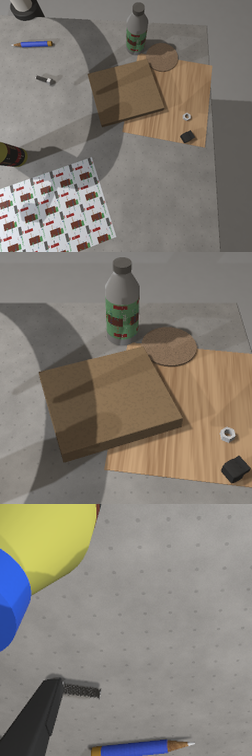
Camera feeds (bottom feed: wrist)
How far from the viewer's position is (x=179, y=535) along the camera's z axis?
9.60 inches

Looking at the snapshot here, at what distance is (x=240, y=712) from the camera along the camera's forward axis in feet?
1.292

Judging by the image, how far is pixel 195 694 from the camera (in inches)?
14.70

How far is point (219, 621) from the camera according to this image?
30.0 centimetres

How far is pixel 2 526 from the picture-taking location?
0.308ft

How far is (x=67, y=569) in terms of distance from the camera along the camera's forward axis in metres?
0.123

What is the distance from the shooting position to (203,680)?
1.174 ft

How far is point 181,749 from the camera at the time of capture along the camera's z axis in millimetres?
454
